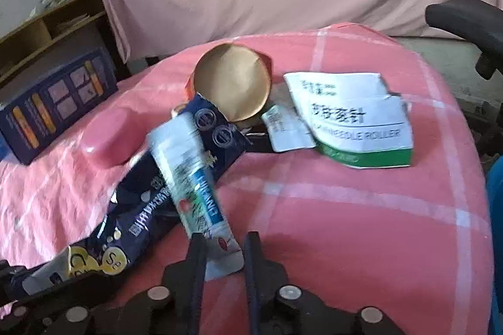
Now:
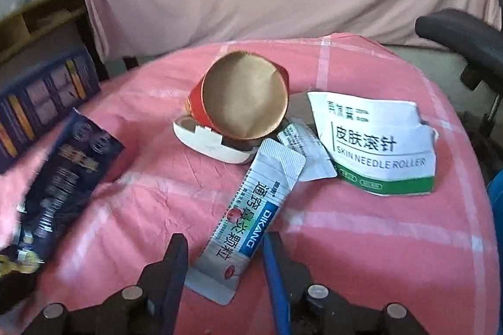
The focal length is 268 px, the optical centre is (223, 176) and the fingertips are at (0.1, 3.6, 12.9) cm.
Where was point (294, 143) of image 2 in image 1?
[273, 120]
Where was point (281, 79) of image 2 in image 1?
[263, 65]
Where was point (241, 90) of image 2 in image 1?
[227, 77]
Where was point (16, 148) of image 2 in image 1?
[38, 140]
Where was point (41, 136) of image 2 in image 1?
[62, 130]
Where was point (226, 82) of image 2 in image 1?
[214, 72]
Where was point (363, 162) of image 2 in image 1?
[337, 135]
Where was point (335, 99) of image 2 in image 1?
[307, 78]
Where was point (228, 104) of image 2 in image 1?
[216, 91]
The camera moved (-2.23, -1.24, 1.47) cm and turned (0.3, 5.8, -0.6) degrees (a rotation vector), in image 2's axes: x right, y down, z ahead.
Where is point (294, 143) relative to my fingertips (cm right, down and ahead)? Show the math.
In image 1: (273, 120)
Lens distortion: small
Without the rotation = (273, 120) rotated by (-0.3, -5.8, 0.6) degrees = (246, 123)
Shift in x = 246 - 294 = -48 px
Pixels from centre = 246 - 223 = 23 px
Depth = (focal length * move right - pixels from centre * move ahead) / shift = (268 * (-2.23) - 23 * 1.47) / (-48) = (-597.64 - 33.81) / (-48) = -631.45 / (-48) = 13.2 cm
Right of the camera = (x - centre x) * depth / focal length = (294 - 223) * 13.2 / 268 = 3.5 cm
Down from the camera = (y - centre y) * depth / focal length = (143 - 176) * 13.2 / 268 = -1.6 cm
Offset = (right, down, depth) - fingertips = (3.5, -1.6, 13.2) - (0.1, 3.6, 12.9) = (3.4, -5.2, 0.3) cm
Would the fingertips close on that exact spot? no
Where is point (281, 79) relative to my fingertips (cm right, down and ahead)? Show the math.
In image 1: (263, 65)
Lens distortion: small
Without the rotation = (263, 65) rotated by (-0.3, -5.8, 0.6) degrees = (237, 68)
Shift in x = 237 - 281 = -44 px
Pixels from centre = 237 - 223 = 14 px
Depth = (focal length * move right - pixels from centre * move ahead) / shift = (268 * (-2.23) - 14 * 1.47) / (-44) = (-597.64 - 20.58) / (-44) = -618.22 / (-44) = 14.1 cm
Right of the camera ~ 3.2 cm
Down from the camera ~ -5.5 cm
Offset = (right, down, depth) - fingertips = (3.2, -5.5, 14.1) - (0.1, 3.6, 12.9) = (3.1, -9.1, 1.2) cm
Would the fingertips close on that exact spot? no
